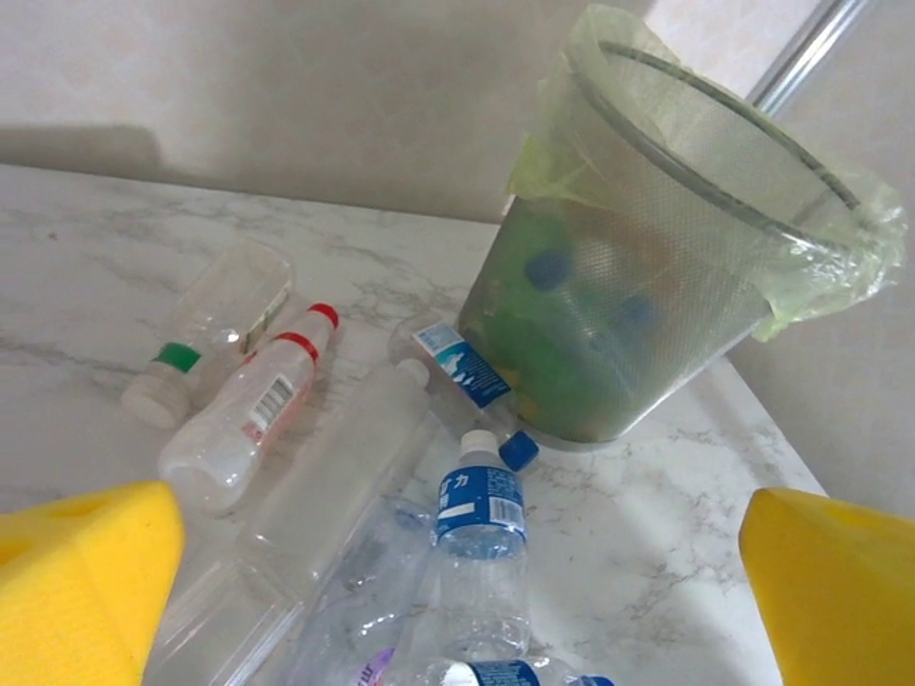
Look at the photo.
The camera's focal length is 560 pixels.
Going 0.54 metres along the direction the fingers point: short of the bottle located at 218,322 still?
no
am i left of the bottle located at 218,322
no
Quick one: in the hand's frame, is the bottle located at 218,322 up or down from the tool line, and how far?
0.120 metres down
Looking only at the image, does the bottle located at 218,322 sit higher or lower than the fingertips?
higher
